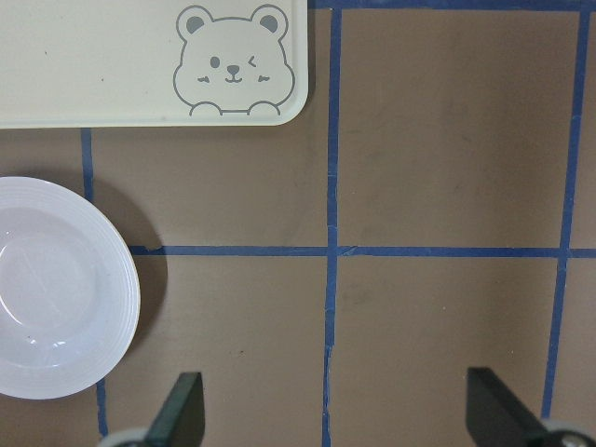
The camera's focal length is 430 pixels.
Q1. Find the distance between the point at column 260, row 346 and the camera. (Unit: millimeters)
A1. 458 millimeters

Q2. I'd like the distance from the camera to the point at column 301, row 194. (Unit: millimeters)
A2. 433 millimeters

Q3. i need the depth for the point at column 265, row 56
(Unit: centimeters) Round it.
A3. 41 centimeters

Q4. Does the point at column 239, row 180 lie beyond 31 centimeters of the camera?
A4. Yep

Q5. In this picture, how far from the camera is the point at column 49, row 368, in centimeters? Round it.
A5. 44 centimeters

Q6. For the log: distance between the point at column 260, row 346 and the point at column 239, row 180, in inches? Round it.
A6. 7 inches

